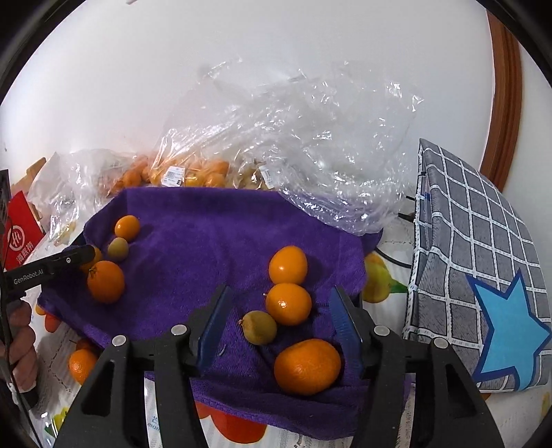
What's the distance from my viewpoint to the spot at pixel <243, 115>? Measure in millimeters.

Looks like 304 mm.

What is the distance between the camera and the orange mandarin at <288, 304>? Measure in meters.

Depth: 0.138 m.

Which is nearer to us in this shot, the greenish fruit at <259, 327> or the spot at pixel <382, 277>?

The greenish fruit at <259, 327>, it seems.

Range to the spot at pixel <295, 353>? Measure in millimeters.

Close to 105 mm.

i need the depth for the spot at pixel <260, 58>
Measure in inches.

Around 10.9 in.

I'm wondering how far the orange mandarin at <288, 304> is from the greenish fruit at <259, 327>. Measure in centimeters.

Approximately 2.5 cm.

